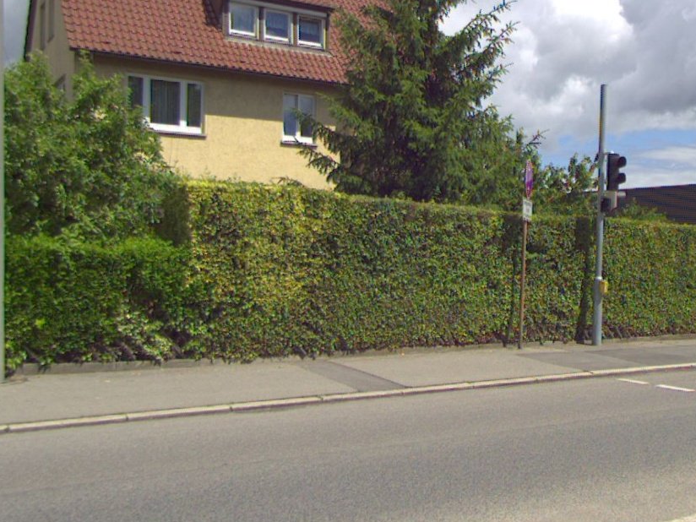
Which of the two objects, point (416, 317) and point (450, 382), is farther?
point (416, 317)

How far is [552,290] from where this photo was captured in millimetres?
13563

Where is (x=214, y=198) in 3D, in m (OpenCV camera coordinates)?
(-1.63, -0.75, 10.49)

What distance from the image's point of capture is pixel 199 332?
10661 millimetres

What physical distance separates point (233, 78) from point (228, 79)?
162mm

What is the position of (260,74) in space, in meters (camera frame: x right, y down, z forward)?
(-2.51, -5.23, 24.66)

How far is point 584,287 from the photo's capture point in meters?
14.0

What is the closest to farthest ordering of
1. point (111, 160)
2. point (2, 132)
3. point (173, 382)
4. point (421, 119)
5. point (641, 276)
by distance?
point (173, 382) < point (2, 132) < point (111, 160) < point (641, 276) < point (421, 119)

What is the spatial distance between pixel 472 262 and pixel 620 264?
3.27 meters

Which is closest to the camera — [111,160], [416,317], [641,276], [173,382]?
[173,382]

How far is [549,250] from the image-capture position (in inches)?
530

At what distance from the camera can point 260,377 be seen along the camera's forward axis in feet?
31.1

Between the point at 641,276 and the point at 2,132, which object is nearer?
the point at 2,132

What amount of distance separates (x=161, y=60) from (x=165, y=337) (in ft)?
47.4

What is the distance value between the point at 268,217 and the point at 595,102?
6.23 meters

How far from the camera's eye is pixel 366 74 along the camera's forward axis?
54.0ft

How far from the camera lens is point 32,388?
8.79 metres

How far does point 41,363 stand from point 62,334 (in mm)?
375

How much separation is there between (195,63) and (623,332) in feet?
47.2

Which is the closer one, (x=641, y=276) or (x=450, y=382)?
(x=450, y=382)

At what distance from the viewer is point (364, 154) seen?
1646 centimetres

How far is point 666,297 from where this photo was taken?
14977 mm

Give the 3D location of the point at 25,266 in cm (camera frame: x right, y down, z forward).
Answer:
(-353, 6, 955)
